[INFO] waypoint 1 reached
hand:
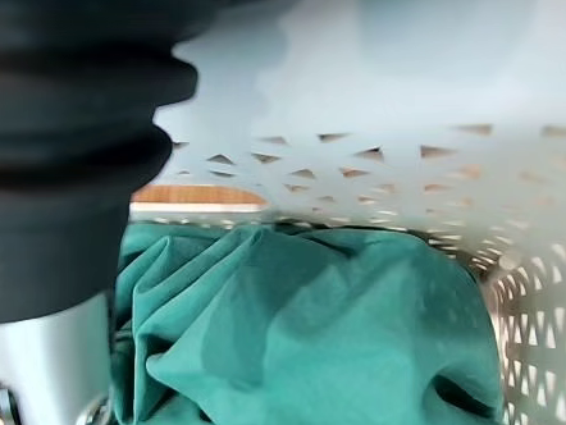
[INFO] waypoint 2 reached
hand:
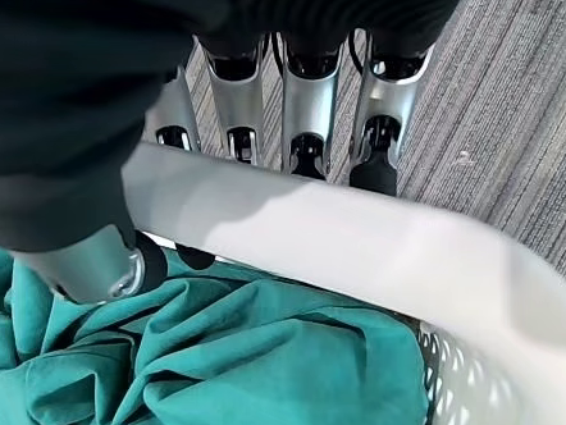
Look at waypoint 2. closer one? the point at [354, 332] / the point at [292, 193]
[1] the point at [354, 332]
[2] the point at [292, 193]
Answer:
2
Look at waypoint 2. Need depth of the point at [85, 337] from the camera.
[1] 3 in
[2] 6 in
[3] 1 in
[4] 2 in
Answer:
2
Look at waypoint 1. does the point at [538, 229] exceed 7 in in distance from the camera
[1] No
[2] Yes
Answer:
1
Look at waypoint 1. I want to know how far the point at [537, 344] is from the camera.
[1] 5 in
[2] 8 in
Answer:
1
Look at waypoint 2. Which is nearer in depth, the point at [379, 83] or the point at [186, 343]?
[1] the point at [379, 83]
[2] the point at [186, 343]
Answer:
1
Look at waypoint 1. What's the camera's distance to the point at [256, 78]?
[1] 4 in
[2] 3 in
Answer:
2
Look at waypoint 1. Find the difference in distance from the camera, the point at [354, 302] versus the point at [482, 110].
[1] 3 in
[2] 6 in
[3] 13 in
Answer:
1
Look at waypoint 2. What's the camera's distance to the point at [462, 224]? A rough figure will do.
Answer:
3 in
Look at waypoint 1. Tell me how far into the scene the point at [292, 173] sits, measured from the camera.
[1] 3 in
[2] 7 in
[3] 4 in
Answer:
3
